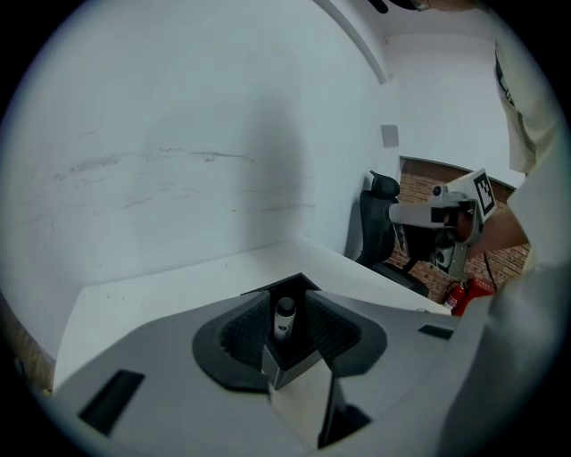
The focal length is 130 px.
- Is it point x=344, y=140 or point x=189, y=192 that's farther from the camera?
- Point x=344, y=140
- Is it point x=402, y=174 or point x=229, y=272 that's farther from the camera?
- Point x=402, y=174
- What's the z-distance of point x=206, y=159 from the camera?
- 27.2 cm
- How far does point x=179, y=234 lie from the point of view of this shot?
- 28.1 cm
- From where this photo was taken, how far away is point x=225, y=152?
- 29.3 cm
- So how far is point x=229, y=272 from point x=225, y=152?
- 30.2 cm
